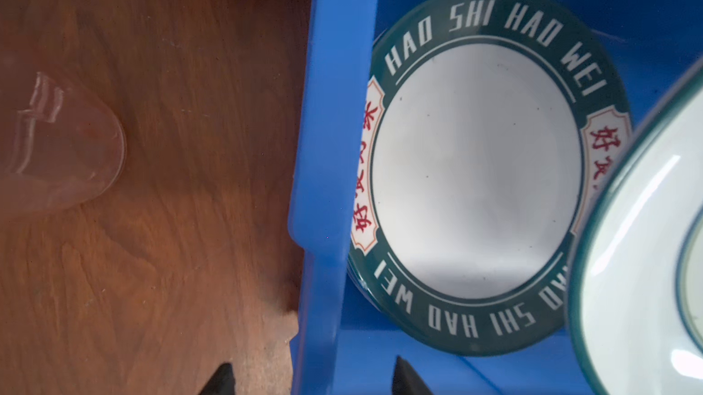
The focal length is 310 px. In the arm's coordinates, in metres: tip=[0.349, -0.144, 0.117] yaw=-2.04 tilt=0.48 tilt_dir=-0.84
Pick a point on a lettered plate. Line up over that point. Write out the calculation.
Lettered plate: pixel (472, 164)
Going straight down, the gripper lands at: (309, 366)
Gap right in the picture ≈ 0.115 m
Gap up in the picture ≈ 0.071 m
Picture right, in the arm's axes = (cos(yaw), sin(yaw)) = (cos(-2.04), sin(-2.04)) = (-0.452, -0.892)
Picture up, in the arm's axes = (-sin(yaw), cos(yaw)) = (0.892, -0.452)
Move = gap right × picture right + gap up × picture up = 0.115 × (-0.452, -0.892) + 0.071 × (0.892, -0.452) = (0.011, -0.135) m
Target = tip + move = (0.349, -0.144) + (0.011, -0.135) = (0.360, -0.279) m
Length of the move = √(0.011² + (-0.135)²) = 0.135 m
Lined up before moving (within 0.02 m)? 0.135 ≥ 0.02, so no
